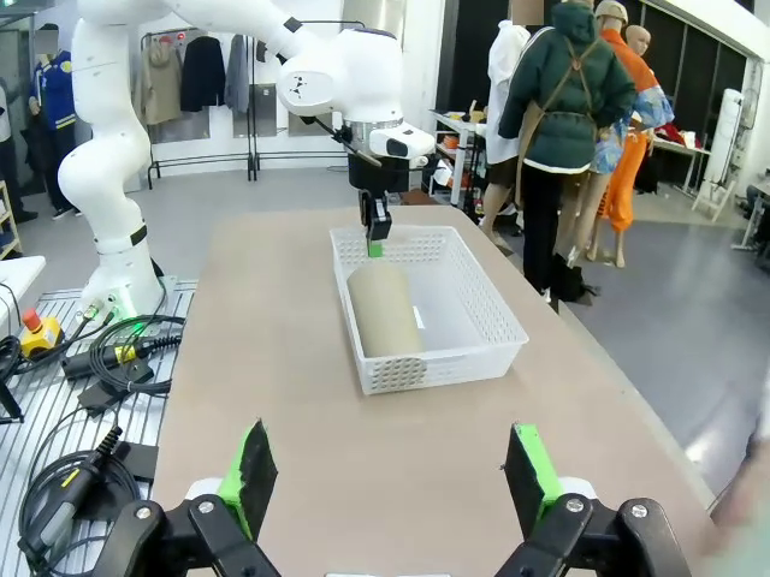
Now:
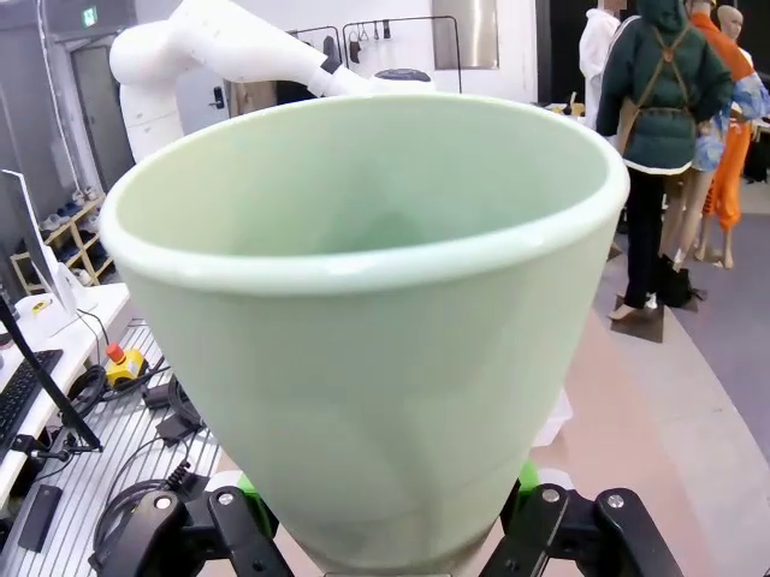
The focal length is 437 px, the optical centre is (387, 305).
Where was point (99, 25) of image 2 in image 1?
[18, 6]
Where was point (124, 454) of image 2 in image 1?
[44, 428]
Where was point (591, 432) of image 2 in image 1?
[538, 366]
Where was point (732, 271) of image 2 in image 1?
[624, 270]
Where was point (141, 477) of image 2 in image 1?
[66, 450]
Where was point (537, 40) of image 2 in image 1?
[441, 51]
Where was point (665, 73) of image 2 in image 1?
[573, 81]
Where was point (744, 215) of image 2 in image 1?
[634, 221]
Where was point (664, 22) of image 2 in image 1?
[577, 33]
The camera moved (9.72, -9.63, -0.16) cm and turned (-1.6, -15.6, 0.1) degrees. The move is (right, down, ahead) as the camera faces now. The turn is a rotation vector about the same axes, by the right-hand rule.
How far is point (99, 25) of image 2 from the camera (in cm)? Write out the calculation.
Match in image 1: (18, 6)
Lens distortion: too large to triangulate
Estimated depth ≈ 274.8 cm
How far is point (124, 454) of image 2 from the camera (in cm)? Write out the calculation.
Match in image 1: (44, 428)
Lens distortion: too large to triangulate
Estimated depth ≈ 71.1 cm
